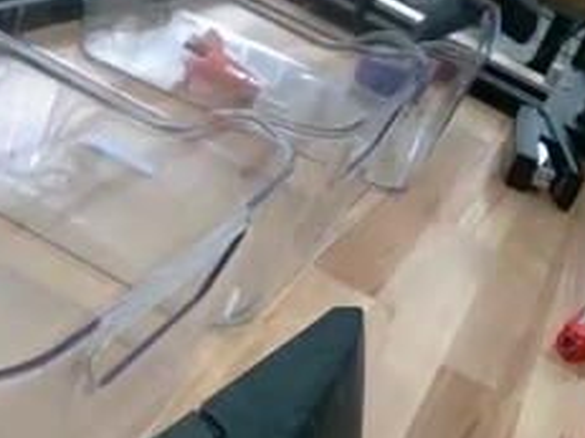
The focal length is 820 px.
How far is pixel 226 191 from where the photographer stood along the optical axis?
0.462m

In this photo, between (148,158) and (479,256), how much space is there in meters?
0.203

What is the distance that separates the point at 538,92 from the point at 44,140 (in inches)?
19.63

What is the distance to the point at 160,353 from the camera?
34.1 centimetres

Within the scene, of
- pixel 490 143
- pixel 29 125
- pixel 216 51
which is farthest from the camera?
pixel 490 143

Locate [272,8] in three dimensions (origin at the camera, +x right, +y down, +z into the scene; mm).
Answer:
(-15, -184, 728)

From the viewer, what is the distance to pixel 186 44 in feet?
1.975

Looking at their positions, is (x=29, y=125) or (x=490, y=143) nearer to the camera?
(x=29, y=125)

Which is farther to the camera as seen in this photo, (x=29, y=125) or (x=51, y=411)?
(x=29, y=125)

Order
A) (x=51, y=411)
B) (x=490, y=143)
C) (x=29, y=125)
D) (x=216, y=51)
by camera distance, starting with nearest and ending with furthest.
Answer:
(x=51, y=411) < (x=29, y=125) < (x=216, y=51) < (x=490, y=143)

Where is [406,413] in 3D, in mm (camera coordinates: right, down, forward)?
(50, 85, 356)

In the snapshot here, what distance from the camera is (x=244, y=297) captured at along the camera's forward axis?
386mm

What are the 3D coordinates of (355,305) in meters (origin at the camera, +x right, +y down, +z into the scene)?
(0.033, 0.043, 0.413)

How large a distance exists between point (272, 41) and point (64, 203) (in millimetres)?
337

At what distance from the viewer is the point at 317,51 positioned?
27.73 inches

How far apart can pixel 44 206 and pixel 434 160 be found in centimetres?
29.7

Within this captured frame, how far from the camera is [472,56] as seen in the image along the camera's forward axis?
582mm

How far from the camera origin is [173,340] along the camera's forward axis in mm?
348

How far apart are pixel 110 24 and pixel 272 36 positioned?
0.485 ft

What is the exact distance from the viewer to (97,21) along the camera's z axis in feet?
1.932

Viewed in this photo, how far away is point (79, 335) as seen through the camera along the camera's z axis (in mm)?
323

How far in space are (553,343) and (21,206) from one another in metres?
0.279
